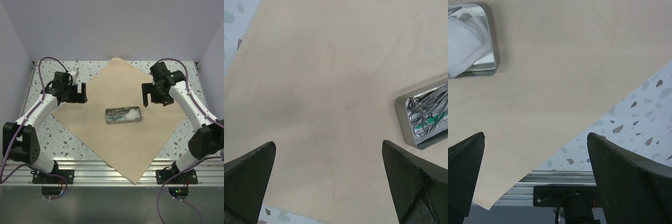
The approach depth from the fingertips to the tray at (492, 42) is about 15 centimetres.
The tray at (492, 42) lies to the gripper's left.
